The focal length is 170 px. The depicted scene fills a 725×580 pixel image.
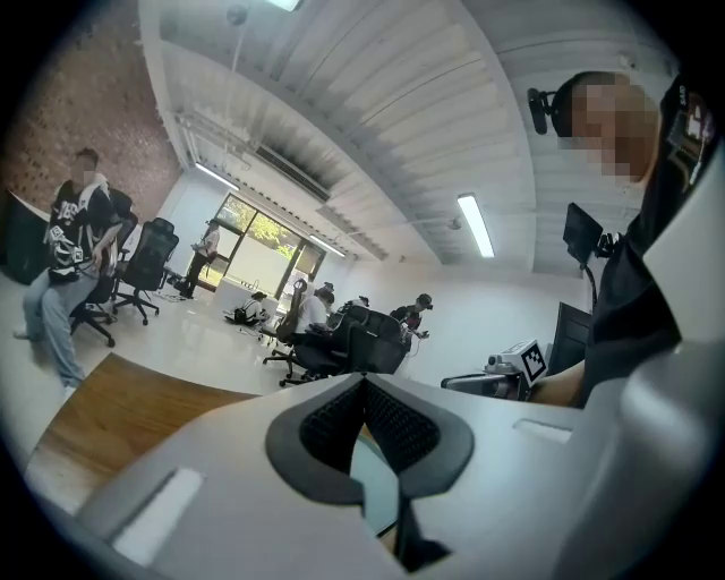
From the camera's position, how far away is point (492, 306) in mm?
2459

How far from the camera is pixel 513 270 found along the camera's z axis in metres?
2.385

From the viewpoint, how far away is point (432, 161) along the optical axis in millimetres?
1591

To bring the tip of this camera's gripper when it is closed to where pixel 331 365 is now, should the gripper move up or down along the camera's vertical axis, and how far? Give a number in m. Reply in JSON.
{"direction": "down", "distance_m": 0.689}

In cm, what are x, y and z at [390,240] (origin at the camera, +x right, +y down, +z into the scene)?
(66.7, -114.7, 388.2)

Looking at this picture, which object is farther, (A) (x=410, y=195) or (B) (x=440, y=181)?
(A) (x=410, y=195)

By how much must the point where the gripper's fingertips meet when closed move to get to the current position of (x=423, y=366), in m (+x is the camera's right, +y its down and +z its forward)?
(1.119, 1.367, 2.770)

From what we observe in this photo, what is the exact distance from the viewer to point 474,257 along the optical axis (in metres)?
2.967

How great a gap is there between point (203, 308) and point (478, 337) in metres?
4.844

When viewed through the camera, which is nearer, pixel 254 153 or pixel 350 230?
pixel 254 153

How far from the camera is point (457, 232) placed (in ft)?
8.410

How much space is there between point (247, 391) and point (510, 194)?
135.66 inches

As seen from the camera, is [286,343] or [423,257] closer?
[286,343]

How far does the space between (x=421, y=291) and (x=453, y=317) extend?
91.1 cm

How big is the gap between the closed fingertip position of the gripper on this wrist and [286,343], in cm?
211.4

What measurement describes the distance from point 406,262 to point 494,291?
217.8cm

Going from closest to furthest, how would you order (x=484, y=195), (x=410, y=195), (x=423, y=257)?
(x=484, y=195)
(x=410, y=195)
(x=423, y=257)

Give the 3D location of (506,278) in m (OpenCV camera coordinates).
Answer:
(2.516, -0.197, 2.430)

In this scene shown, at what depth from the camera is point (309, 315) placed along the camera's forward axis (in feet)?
6.681

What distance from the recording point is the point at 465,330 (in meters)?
2.634

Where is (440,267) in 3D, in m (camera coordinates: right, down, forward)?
(1.684, -0.465, 3.461)

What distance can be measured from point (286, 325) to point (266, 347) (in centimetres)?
82.6

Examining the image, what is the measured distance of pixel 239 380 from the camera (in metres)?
1.362

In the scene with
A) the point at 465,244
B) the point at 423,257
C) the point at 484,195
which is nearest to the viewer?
the point at 484,195

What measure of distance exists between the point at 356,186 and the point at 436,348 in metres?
3.128

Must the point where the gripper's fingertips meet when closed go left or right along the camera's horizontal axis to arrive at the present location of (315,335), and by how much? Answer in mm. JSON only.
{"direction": "left", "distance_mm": 553}

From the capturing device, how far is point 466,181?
162.3 centimetres
